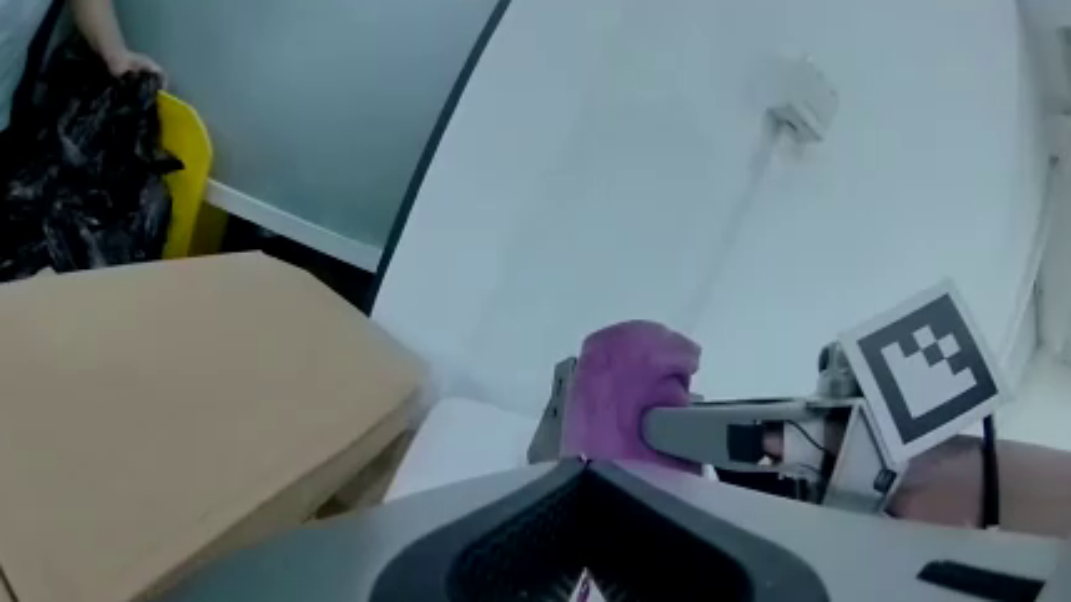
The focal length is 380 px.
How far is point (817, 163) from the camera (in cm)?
47.4
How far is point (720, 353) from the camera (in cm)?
50.1
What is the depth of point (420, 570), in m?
0.055
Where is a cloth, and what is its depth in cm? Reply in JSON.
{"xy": [630, 383], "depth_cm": 23.8}
